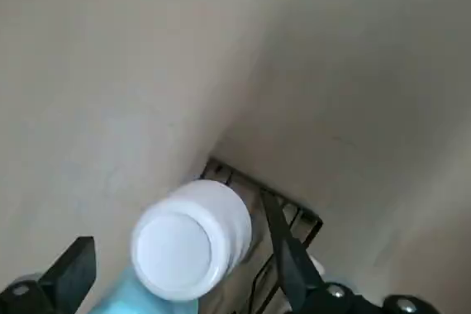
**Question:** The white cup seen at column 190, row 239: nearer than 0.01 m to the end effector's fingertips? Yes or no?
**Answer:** No.

